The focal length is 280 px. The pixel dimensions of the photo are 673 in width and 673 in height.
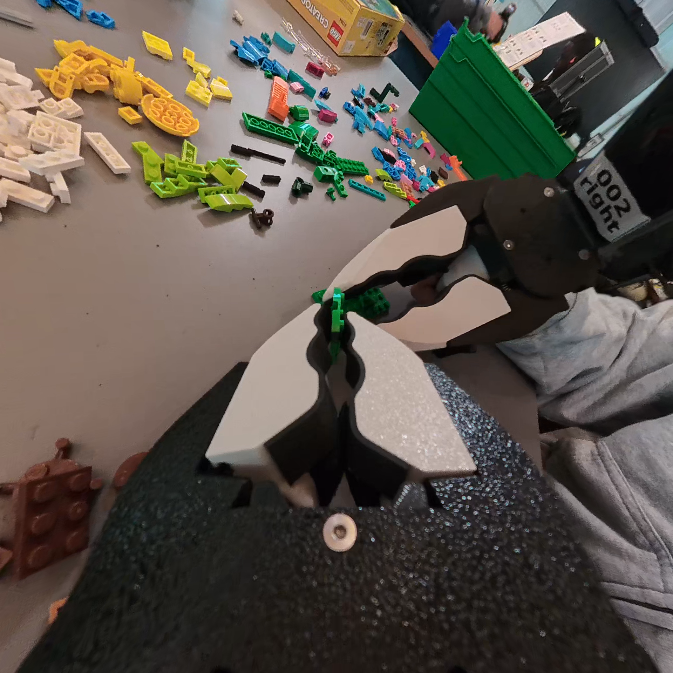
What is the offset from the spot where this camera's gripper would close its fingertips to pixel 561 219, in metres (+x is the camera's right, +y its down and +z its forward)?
(0.125, -0.055, 0.014)

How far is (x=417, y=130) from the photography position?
49.4 centimetres

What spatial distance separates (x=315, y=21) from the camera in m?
0.418

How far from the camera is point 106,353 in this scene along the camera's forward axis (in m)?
0.114

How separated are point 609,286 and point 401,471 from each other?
119.80 inches

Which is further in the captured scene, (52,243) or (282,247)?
(282,247)

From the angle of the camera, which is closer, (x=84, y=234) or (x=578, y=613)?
(x=578, y=613)

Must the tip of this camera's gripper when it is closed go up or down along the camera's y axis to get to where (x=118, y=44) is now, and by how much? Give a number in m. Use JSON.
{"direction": "up", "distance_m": 0.188}

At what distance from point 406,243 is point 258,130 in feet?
0.573

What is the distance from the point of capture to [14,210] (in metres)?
0.118

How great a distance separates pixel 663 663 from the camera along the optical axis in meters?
0.159

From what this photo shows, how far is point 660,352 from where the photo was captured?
257 mm

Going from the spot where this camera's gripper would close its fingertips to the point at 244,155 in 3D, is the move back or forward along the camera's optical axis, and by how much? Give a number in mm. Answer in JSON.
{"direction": "forward", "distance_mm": 71}

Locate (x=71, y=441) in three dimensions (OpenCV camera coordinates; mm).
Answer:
(-92, 37, 98)

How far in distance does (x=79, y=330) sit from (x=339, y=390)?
12.3 cm

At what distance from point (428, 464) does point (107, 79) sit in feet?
0.846

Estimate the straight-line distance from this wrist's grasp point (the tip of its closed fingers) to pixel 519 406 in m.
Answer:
0.231

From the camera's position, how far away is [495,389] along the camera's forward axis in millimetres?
263

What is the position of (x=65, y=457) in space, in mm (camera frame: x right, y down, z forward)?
(-92, 41, 95)

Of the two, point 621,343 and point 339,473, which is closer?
point 339,473

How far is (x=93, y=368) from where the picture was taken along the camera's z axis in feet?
0.361

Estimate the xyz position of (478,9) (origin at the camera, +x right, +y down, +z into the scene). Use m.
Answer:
(0.727, -1.670, 1.441)

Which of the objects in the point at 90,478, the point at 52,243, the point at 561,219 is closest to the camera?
the point at 90,478

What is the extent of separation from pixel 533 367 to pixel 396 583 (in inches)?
12.32

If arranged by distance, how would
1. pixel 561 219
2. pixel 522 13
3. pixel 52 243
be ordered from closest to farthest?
pixel 52 243 → pixel 561 219 → pixel 522 13

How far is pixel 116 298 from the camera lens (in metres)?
0.125

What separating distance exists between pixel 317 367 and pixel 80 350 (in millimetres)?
94
